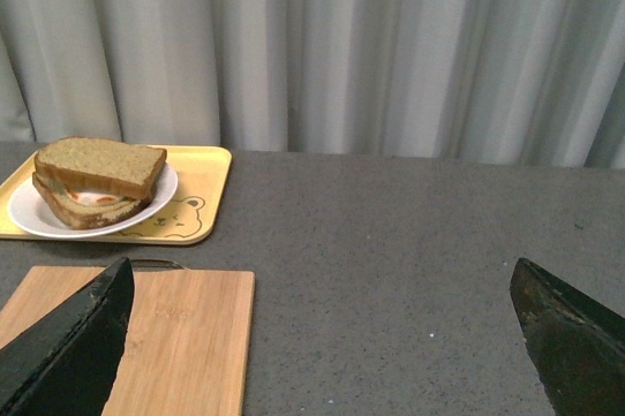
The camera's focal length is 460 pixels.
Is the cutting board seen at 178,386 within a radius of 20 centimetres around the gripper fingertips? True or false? false
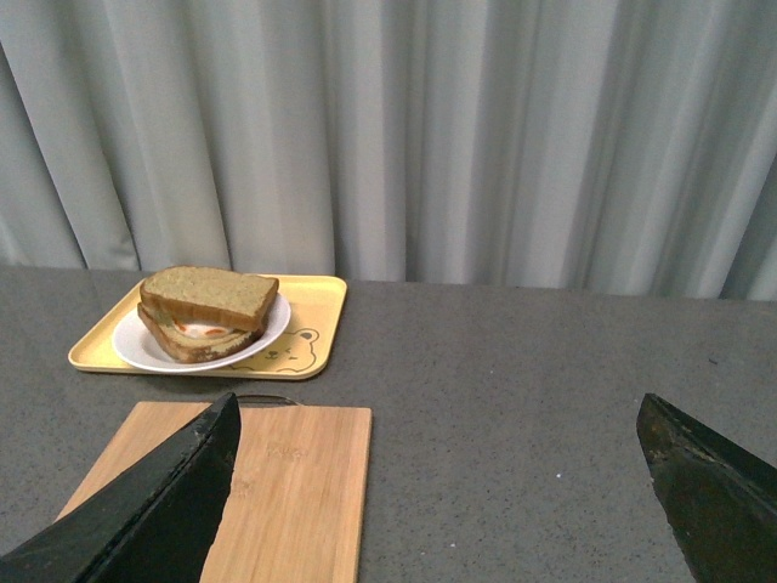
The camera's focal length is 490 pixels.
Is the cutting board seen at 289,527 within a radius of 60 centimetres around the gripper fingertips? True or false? true
